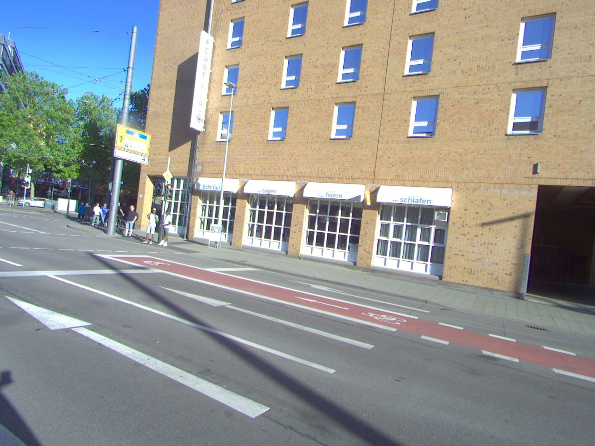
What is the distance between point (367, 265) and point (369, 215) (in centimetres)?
230

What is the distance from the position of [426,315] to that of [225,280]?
540cm

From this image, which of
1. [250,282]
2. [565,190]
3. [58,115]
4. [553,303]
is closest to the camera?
[250,282]

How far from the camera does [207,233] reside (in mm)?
22764

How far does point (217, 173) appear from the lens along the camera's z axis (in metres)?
22.4

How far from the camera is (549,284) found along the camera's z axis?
21835 millimetres

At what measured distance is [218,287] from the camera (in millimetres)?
8938

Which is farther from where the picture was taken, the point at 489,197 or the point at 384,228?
the point at 384,228

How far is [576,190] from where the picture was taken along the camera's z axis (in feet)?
49.4

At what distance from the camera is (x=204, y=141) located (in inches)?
910

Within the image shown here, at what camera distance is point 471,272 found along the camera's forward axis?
15.2m

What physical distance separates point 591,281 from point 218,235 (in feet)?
85.2

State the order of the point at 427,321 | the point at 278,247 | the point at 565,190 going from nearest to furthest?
the point at 427,321
the point at 565,190
the point at 278,247

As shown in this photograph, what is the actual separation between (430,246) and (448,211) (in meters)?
1.62

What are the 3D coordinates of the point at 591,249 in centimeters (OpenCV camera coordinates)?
(2062, 178, 2639)

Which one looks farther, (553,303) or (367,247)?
(367,247)

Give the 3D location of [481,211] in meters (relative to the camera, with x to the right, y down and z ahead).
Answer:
(7.49, -0.44, 15.23)

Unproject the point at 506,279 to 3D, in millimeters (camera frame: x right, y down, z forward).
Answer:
(8182, 2140, 14614)

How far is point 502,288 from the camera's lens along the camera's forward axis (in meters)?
14.6

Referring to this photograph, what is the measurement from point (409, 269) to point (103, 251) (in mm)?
12692

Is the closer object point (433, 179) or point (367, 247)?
point (433, 179)

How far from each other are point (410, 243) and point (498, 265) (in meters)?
3.61

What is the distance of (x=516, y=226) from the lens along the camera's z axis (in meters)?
14.6
